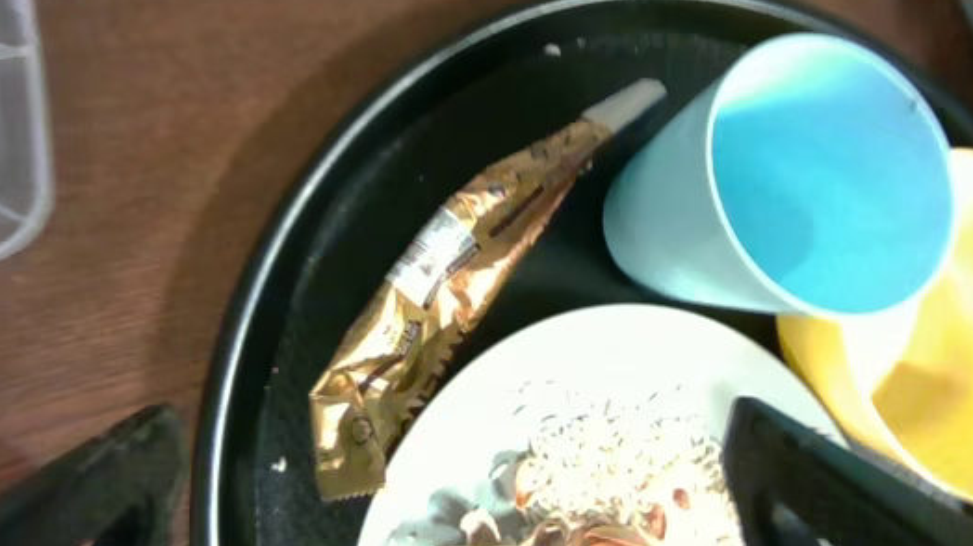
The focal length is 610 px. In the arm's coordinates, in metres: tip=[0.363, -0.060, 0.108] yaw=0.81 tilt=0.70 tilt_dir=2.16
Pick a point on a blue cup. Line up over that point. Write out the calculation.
Blue cup: pixel (780, 199)
Where the gripper would land: (398, 394)
Error right in the image ~ 0.129 m
Error up in the image ~ 0.066 m
Image right, in the arm's axes = (cos(yaw), sin(yaw)) = (cos(0.81), sin(0.81)) = (0.689, 0.724)
Image up, in the arm's axes = (-sin(yaw), cos(yaw)) = (-0.724, 0.689)
Move = error right * image right + error up * image up = 0.129 * (0.689, 0.724) + 0.066 * (-0.724, 0.689) = (0.041, 0.139) m
New position = tip + move = (0.363, -0.060) + (0.041, 0.139) = (0.404, 0.079) m
Length of the move = sqrt(0.041**2 + 0.139**2) = 0.145 m
Lined up to begin with (within 0.02 m)? 0.145 >= 0.02, so no
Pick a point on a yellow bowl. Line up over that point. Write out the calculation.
Yellow bowl: pixel (929, 374)
Where the gripper would land: (398, 394)
Error right in the image ~ 0.217 m
Error up in the image ~ 0.005 m
Image right, in the arm's axes = (cos(yaw), sin(yaw)) = (cos(0.81), sin(0.81)) = (0.689, 0.724)
Image up, in the arm's axes = (-sin(yaw), cos(yaw)) = (-0.724, 0.689)
Move = error right * image right + error up * image up = 0.217 * (0.689, 0.724) + 0.005 * (-0.724, 0.689) = (0.146, 0.161) m
New position = tip + move = (0.363, -0.060) + (0.146, 0.161) = (0.509, 0.101) m
Length of the move = sqrt(0.146**2 + 0.161**2) = 0.217 m
Lined up to begin with (within 0.02 m)? 0.217 >= 0.02, so no
